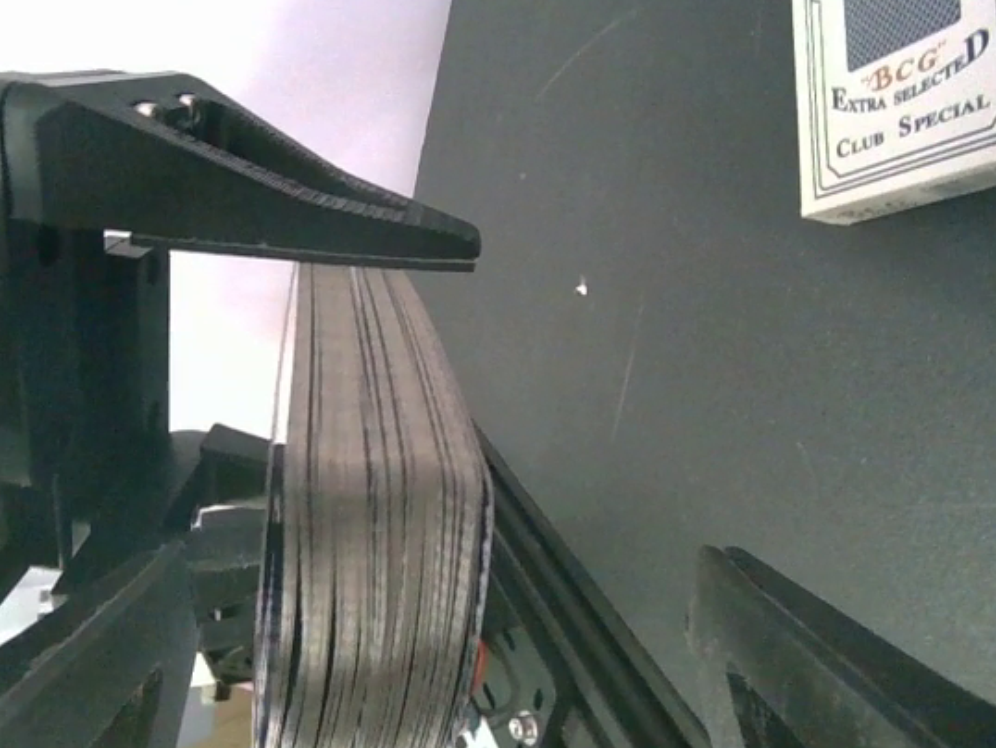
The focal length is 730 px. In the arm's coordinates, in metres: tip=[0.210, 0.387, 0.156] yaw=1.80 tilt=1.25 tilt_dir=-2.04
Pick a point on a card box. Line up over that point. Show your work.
Card box: pixel (921, 54)
Going straight down, the gripper lands at: (443, 585)
Offset right in the image: about -0.007 m (measured in the arm's xy plane; from this camera angle, the point appears right of the landing spot)
Offset up in the image: about 0.114 m
Image right, in the arm's axes = (cos(yaw), sin(yaw)) = (cos(1.80), sin(1.80)) = (-0.227, 0.974)
Image up, in the arm's axes = (-sin(yaw), cos(yaw)) = (-0.974, -0.227)
Move = offset right * image right + offset up * image up = -0.007 * (-0.227, 0.974) + 0.114 * (-0.974, -0.227) = (-0.109, -0.033) m
Goal = tip + move = (0.210, 0.387) + (-0.109, -0.033) = (0.101, 0.354) m
Length of the move = sqrt((-0.109)^2 + (-0.033)^2) = 0.114 m
Lined up before the move (within 0.02 m)? 0.114 >= 0.02, so no
